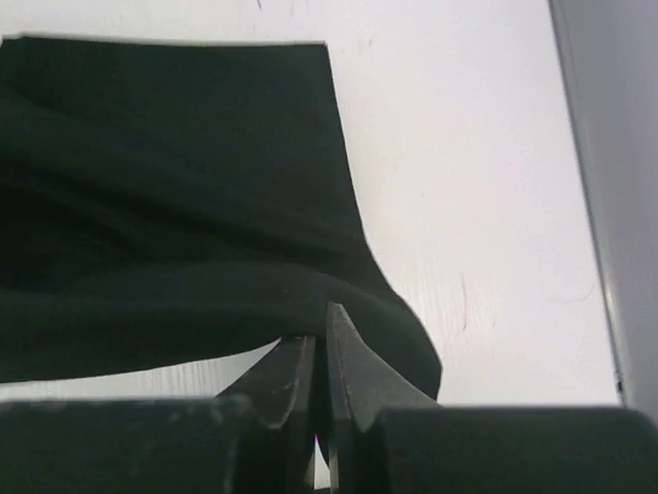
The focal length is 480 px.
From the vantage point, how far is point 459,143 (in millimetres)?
438

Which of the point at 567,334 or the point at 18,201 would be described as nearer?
the point at 18,201

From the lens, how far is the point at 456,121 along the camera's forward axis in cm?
44.1

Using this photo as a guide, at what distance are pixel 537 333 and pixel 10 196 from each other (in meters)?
0.427

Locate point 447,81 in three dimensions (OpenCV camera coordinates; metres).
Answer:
(0.111, -0.154, 0.447)

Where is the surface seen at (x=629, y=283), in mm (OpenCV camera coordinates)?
(287, 35, 453)

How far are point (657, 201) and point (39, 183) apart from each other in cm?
51.0

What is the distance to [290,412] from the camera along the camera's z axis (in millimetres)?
69

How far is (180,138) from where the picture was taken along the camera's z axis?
1.229 ft

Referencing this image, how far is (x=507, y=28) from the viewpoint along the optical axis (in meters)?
0.471

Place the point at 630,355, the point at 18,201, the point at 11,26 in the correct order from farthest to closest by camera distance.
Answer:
the point at 630,355
the point at 11,26
the point at 18,201

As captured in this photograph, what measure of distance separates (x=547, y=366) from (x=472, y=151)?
0.203 m

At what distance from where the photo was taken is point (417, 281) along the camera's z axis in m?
0.406

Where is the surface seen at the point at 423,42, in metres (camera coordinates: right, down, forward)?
(0.088, -0.192, 0.450)

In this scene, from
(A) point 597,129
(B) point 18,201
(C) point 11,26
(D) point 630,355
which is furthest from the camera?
(A) point 597,129

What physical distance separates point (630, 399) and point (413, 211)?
272mm

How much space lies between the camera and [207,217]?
335 millimetres

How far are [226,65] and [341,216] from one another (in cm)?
16.3

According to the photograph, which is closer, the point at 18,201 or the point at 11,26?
the point at 18,201

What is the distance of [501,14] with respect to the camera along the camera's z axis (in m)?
0.473

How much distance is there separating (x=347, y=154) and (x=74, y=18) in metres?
0.252

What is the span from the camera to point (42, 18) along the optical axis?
0.387 meters
